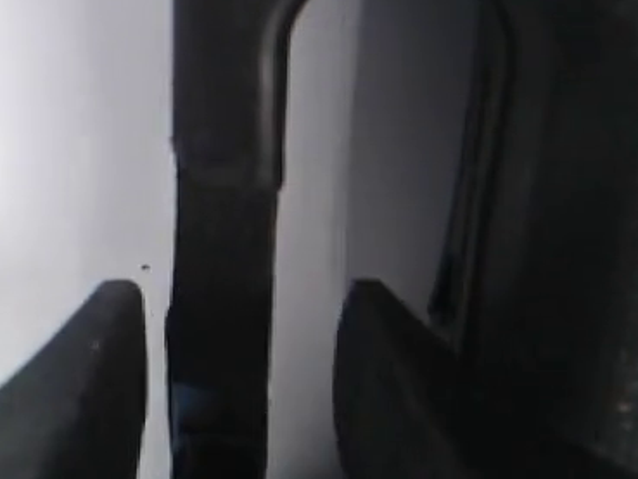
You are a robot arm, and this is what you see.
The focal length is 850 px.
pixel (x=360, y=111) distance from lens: 141 millimeters
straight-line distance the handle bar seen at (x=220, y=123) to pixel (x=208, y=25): 12 millimeters
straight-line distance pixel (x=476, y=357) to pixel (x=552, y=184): 25 millimeters
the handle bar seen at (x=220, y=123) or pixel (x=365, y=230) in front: the handle bar seen at (x=220, y=123)
